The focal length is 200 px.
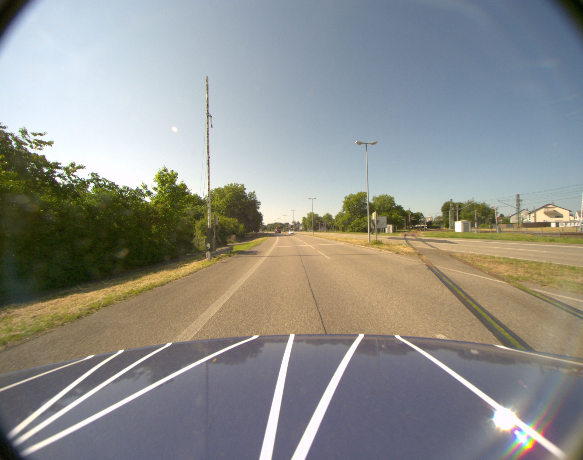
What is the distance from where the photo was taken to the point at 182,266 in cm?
1198

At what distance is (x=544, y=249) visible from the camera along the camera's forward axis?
1370 cm

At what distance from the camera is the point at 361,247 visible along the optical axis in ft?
56.7

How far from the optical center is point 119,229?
10844 mm

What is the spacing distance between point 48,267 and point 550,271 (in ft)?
59.3

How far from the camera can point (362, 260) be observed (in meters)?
10.8

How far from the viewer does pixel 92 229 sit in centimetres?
1022

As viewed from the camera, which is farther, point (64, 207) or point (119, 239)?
point (119, 239)

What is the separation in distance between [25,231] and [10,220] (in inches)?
31.0

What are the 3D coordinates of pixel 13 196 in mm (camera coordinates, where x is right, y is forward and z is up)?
(-9897, 7247, 1259)

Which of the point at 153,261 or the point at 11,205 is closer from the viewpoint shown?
the point at 11,205

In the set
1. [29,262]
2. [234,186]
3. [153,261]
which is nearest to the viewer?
[29,262]

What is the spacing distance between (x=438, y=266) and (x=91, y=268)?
1524 cm

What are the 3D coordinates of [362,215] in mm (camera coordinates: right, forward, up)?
(27131, 79634, 6694)

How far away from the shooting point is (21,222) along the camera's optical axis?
24.8 ft

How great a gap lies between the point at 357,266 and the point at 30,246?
13.0 m

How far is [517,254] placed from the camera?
11606 mm

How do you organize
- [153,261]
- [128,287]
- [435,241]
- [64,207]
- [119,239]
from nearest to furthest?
[128,287], [64,207], [119,239], [153,261], [435,241]

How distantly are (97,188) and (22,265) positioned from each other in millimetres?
7525

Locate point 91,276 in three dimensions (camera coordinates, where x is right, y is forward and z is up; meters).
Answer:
(-8.85, 8.99, -1.92)

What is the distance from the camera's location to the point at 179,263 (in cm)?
1362

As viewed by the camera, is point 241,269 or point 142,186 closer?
point 241,269

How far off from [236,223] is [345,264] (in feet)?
137
